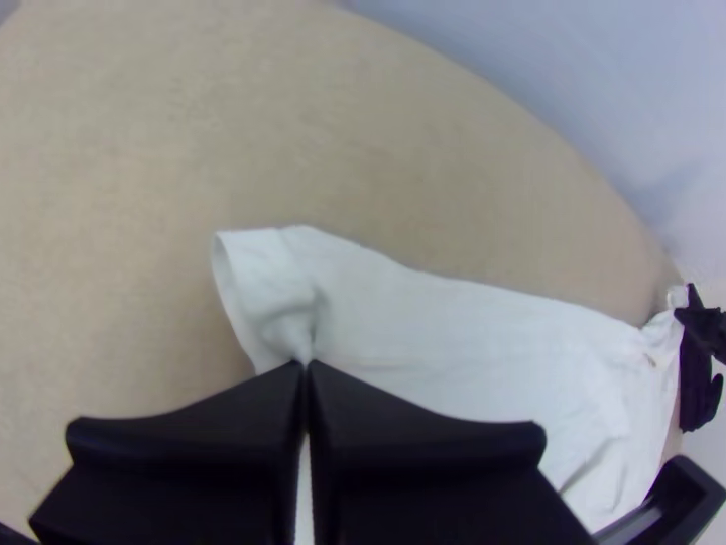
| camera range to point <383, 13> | 24 cm |
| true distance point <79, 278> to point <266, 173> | 11 cm |
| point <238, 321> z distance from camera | 15 cm |
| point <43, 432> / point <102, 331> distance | 6 cm |
